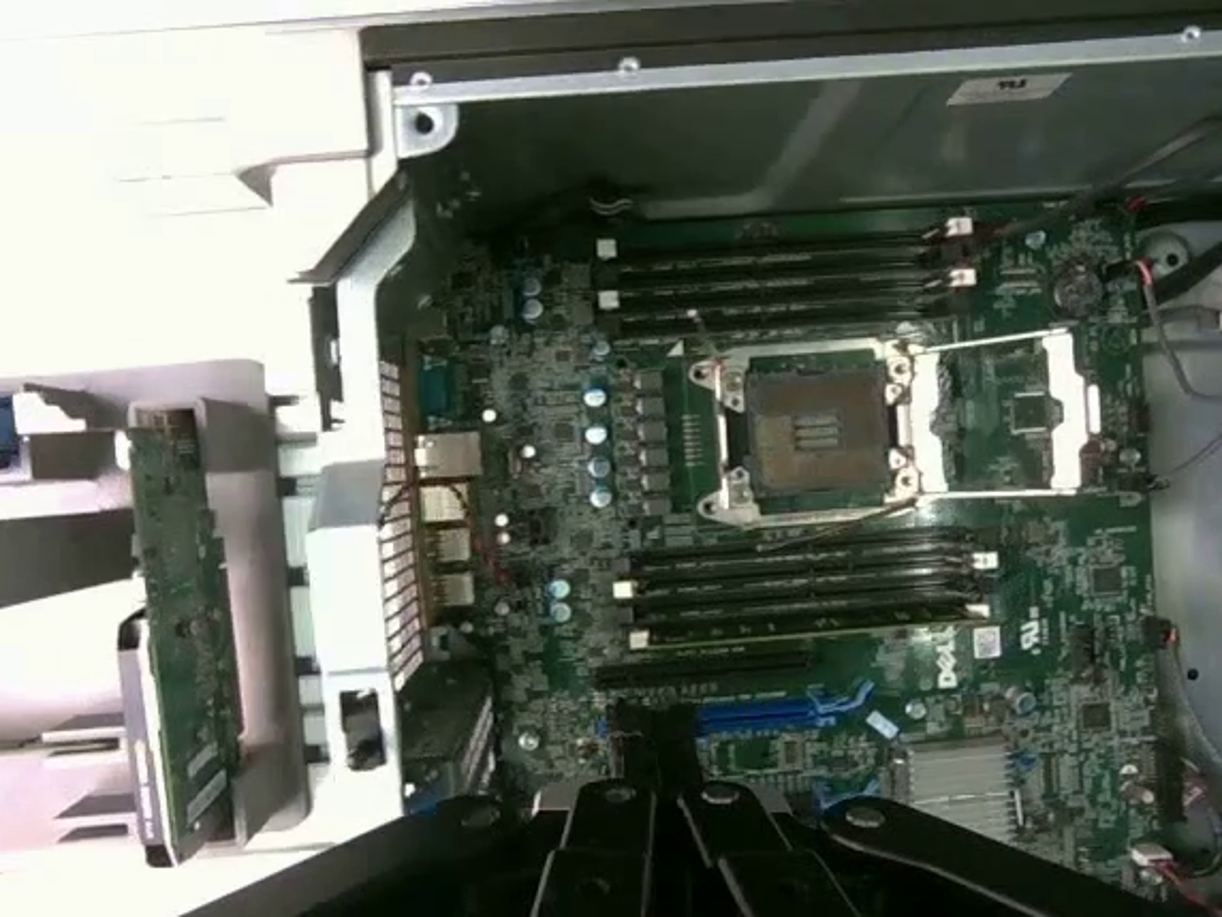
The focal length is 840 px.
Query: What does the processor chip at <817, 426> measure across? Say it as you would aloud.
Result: Two inches.
